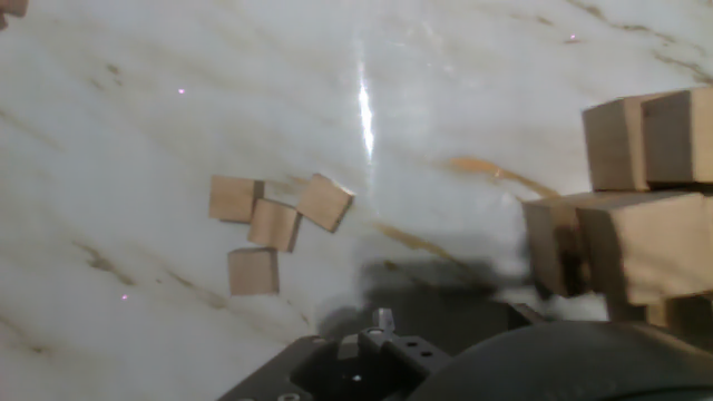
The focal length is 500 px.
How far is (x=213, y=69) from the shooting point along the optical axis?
0.376 meters

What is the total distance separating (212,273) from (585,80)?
1.019ft

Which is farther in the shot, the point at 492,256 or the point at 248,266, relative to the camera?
the point at 492,256

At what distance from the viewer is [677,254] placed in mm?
263

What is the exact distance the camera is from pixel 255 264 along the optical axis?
34.9cm

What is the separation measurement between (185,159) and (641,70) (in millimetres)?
342

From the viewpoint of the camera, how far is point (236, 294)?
0.350 meters

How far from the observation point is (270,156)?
37.7cm

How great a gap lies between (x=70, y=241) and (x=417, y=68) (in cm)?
29.0

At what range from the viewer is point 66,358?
381 mm

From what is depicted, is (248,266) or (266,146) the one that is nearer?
(248,266)

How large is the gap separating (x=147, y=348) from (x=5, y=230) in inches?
5.51

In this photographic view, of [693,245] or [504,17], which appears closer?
[693,245]

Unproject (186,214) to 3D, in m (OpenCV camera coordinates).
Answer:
(-0.133, 0.009, 0.379)

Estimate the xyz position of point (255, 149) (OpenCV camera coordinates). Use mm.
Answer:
(-81, -39, 377)

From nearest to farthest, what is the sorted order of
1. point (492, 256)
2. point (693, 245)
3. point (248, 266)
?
point (693, 245)
point (248, 266)
point (492, 256)

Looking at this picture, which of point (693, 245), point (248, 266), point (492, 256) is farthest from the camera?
point (492, 256)

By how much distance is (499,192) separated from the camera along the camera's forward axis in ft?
1.227

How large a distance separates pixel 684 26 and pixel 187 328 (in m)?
0.429

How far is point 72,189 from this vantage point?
38.0 centimetres

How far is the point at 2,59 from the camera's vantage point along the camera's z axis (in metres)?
0.379

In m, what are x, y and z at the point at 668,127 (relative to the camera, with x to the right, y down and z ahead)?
(0.170, -0.042, 0.282)

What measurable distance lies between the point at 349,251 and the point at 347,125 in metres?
0.094
